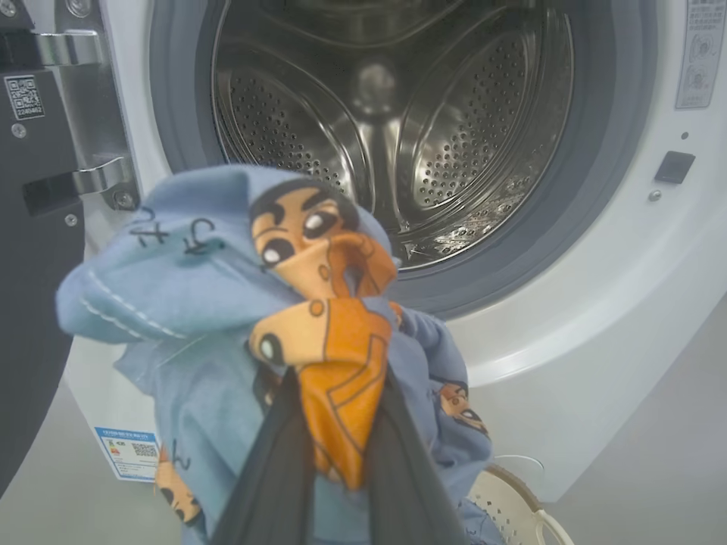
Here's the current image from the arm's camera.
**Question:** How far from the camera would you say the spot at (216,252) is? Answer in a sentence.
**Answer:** From the viewpoint of this photo, the spot at (216,252) is 9.0 cm away.

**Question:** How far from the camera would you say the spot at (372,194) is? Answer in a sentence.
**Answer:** From the viewpoint of this photo, the spot at (372,194) is 63.9 cm away.

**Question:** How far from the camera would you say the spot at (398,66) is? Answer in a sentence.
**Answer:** From the viewpoint of this photo, the spot at (398,66) is 54.7 cm away.

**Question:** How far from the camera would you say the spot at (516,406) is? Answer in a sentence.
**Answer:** From the viewpoint of this photo, the spot at (516,406) is 37.8 cm away.

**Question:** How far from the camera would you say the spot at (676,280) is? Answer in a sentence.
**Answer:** From the viewpoint of this photo, the spot at (676,280) is 30.4 cm away.

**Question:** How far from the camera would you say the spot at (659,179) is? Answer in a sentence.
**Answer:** From the viewpoint of this photo, the spot at (659,179) is 28.0 cm away.

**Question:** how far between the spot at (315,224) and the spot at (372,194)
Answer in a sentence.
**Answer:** The distance separating the spot at (315,224) and the spot at (372,194) is roughly 56.9 cm.

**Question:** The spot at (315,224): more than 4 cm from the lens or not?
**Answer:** yes

